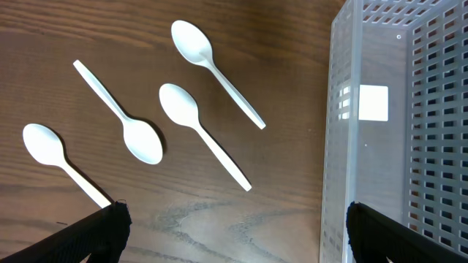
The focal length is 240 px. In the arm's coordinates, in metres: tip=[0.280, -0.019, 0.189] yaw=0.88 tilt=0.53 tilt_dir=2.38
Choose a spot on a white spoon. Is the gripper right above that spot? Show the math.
White spoon: pixel (178, 101)
Where the gripper would land: (227, 171)
Error right in the image ~ -0.064 m
Error up in the image ~ 0.085 m
Image right, in the arm's axes = (cos(yaw), sin(yaw)) = (cos(0.88), sin(0.88)) = (0.637, 0.771)
Image up, in the arm's axes = (-sin(yaw), cos(yaw)) = (-0.771, 0.637)
Move = error right * image right + error up * image up = -0.064 * (0.637, 0.771) + 0.085 * (-0.771, 0.637) = (-0.106, 0.005) m
New position = tip + move = (0.280, -0.019) + (-0.106, 0.005) = (0.174, -0.014) m
Length of the move = sqrt((-0.106)**2 + 0.005**2) = 0.106 m
Lined up (within 0.02 m)? 0.106 >= 0.02, so no
